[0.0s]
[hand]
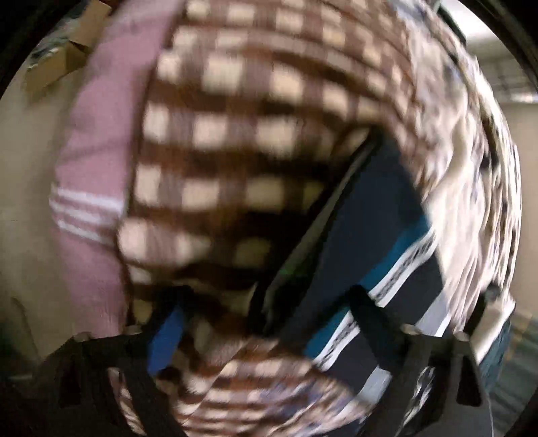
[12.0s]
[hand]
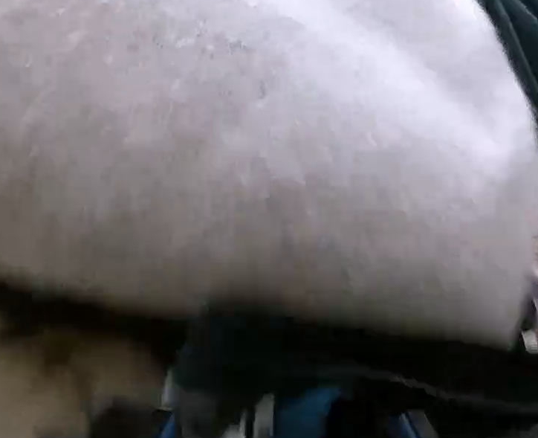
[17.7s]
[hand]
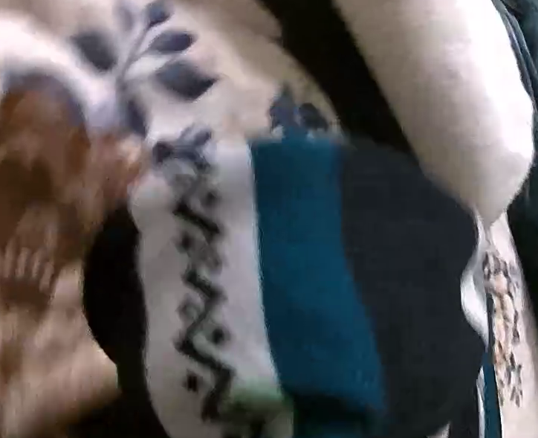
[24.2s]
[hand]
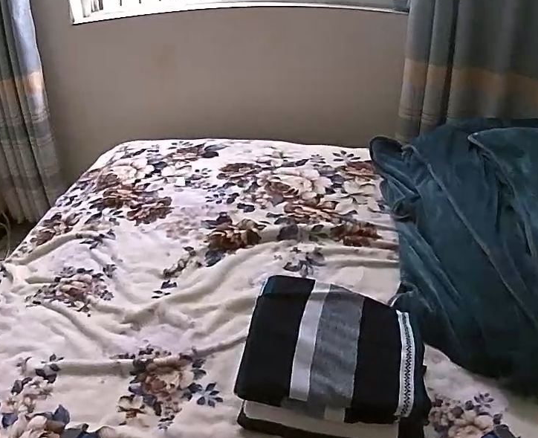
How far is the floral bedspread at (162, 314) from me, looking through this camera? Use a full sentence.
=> Relative to the camera, the floral bedspread at (162, 314) sits at a depth of 741 mm.
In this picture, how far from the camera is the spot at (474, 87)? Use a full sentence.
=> The estimated depth of the spot at (474, 87) from the camera is 1236 mm.
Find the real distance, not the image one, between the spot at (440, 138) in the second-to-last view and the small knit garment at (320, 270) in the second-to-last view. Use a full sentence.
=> The 3D distance between the spot at (440, 138) in the second-to-last view and the small knit garment at (320, 270) in the second-to-last view comes to 197 mm.
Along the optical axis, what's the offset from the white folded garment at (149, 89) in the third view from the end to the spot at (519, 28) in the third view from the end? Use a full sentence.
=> Along the depth axis, the spot at (519, 28) in the third view from the end lies beyond the white folded garment at (149, 89) in the third view from the end by 189 mm.
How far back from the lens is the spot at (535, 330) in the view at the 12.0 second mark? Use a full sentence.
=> The z-distance from the camera to the spot at (535, 330) in the view at the 12.0 second mark is 207 mm.
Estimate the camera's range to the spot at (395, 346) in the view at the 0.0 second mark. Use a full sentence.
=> The camera is separated from the spot at (395, 346) in the view at the 0.0 second mark by 58 mm.
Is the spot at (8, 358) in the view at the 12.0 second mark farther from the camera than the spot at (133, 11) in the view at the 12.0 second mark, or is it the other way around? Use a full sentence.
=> Between the spot at (8, 358) in the view at the 12.0 second mark and the spot at (133, 11) in the view at the 12.0 second mark, the one lying at greater depth is the spot at (8, 358) in the view at the 12.0 second mark.
